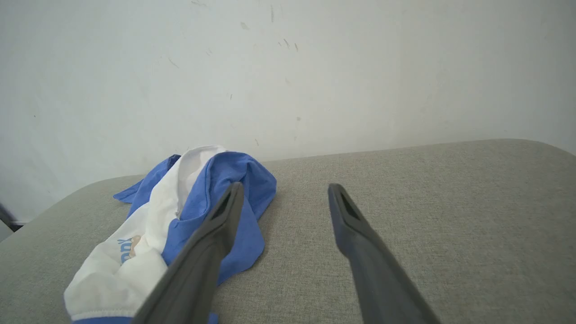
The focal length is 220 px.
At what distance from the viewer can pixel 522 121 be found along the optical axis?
1.444 feet

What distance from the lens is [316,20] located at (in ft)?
1.41

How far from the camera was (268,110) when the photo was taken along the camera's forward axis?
0.55m

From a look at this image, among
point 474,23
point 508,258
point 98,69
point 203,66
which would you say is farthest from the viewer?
point 98,69

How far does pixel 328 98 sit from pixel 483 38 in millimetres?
300

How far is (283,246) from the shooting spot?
0.24 m

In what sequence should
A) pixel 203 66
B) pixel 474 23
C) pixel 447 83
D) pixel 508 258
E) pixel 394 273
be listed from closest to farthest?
pixel 394 273 → pixel 508 258 → pixel 474 23 → pixel 447 83 → pixel 203 66

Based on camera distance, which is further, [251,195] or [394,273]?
[251,195]

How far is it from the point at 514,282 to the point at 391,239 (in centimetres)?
9.6

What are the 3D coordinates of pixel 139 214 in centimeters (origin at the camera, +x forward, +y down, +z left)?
(28.4, 6.9, 18.9)

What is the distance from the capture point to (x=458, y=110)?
45.8cm

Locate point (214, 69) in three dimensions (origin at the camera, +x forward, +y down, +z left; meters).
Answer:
(0.524, -0.217, 0.169)

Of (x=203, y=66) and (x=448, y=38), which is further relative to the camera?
(x=203, y=66)

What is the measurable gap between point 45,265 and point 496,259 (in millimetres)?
555

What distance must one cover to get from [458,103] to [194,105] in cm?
61.8

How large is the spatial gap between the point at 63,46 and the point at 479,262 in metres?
0.96

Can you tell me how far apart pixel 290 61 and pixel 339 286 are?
1.427ft

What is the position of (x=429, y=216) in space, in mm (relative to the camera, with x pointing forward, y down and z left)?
(243, 61, -159)

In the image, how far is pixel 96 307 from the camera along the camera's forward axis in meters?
0.15

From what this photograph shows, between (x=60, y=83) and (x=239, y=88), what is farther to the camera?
(x=60, y=83)

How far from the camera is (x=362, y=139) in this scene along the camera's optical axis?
53.8cm

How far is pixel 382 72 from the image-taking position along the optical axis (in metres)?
0.45

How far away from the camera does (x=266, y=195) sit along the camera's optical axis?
309mm
